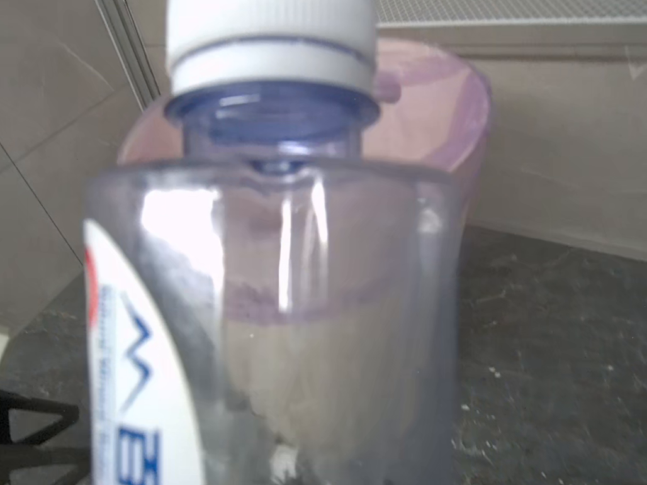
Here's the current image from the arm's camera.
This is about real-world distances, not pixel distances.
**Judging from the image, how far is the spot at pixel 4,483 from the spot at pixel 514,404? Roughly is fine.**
45 cm

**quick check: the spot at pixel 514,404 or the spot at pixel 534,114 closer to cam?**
The spot at pixel 514,404

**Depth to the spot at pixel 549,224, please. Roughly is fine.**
61 cm

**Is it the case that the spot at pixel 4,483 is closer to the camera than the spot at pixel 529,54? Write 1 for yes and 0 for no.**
1

